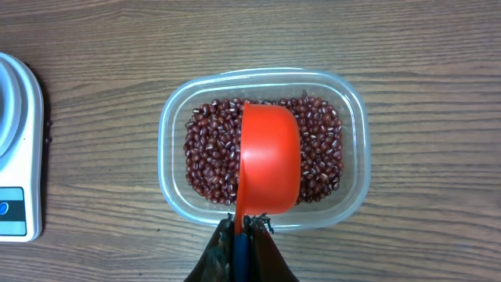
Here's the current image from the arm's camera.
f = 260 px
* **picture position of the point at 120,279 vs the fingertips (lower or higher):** lower
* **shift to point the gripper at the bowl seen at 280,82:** right 24 millimeters, up 29 millimeters
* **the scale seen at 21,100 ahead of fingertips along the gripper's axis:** 198 millimeters
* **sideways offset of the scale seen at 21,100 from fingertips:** left 253 millimeters
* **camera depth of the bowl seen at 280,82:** 199 millimeters
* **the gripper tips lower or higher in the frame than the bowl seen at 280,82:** lower
